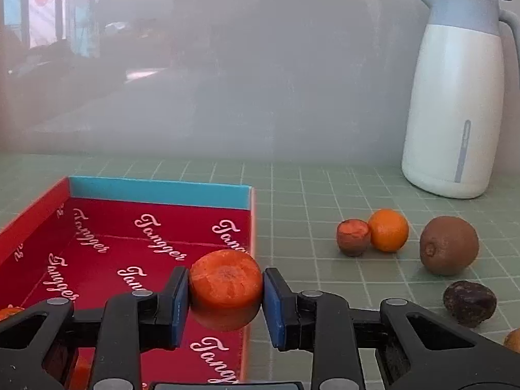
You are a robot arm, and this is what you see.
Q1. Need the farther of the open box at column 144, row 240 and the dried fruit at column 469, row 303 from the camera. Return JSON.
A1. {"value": "open box"}

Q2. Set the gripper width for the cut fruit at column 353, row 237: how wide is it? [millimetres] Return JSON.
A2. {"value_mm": 30}

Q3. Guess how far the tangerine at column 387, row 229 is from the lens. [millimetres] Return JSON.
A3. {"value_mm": 312}

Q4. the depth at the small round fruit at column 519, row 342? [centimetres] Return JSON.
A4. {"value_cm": 17.5}

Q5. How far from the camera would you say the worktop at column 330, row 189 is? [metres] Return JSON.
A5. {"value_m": 0.455}

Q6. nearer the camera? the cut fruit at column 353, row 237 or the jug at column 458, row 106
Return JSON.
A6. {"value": "cut fruit"}

